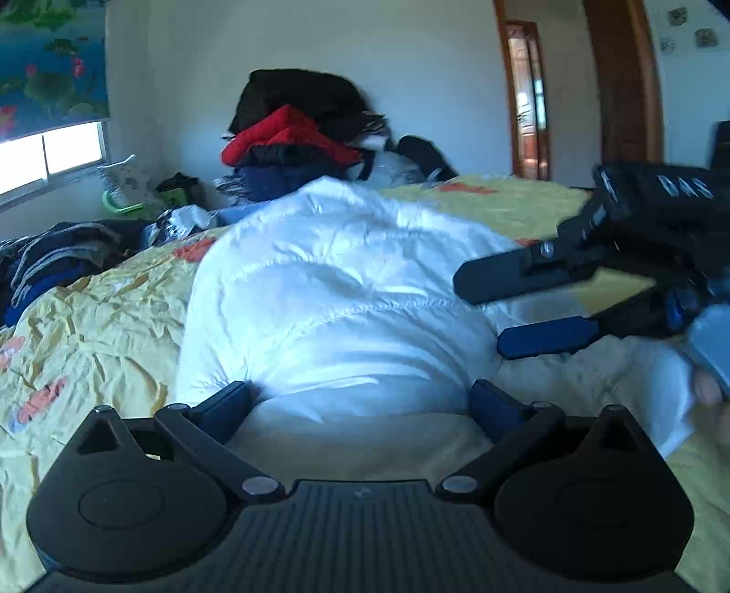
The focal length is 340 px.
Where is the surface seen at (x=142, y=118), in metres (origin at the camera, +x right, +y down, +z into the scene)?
(-1.766, -1.500, 2.031)

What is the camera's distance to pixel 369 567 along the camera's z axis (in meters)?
0.04

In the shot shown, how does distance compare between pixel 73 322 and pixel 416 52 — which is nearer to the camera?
pixel 73 322

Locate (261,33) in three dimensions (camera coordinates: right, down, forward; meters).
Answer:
(-0.700, -1.905, 1.761)

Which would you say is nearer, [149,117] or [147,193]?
[147,193]

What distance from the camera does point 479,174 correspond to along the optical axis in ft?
2.89

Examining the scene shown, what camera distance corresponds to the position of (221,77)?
6.441 feet

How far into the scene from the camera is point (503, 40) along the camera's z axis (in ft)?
5.08

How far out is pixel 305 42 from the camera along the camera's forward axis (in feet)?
5.81

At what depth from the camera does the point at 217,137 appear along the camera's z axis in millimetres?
2194

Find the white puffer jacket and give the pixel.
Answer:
(329, 297)

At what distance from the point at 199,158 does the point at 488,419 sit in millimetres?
2812

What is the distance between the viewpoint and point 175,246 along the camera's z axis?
0.63 metres

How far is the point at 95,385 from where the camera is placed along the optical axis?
0.795ft

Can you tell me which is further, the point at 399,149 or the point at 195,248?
the point at 399,149

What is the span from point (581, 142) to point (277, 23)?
2.93 meters

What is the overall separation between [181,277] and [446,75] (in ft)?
6.78

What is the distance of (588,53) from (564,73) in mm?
383
